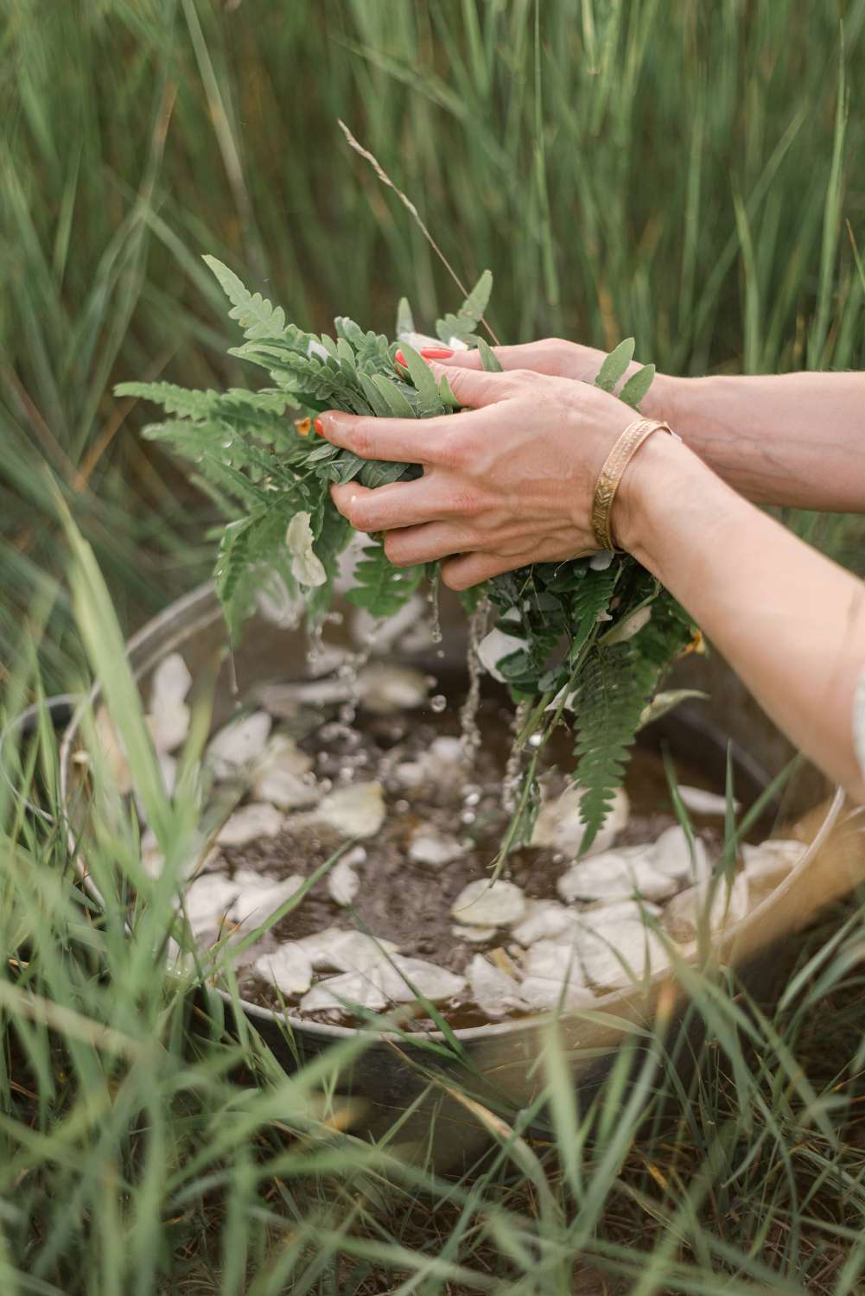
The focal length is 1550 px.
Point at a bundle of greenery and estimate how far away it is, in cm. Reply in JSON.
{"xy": [303, 536], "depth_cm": 83.8}
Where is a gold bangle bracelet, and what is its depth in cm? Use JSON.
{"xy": [616, 476], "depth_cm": 74.7}
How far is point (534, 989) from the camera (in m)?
0.886
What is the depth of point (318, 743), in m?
1.099
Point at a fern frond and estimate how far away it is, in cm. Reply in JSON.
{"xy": [607, 726], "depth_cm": 82.9}
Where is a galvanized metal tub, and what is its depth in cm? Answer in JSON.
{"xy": [515, 1038], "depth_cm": 74.1}
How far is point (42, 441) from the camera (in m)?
1.067
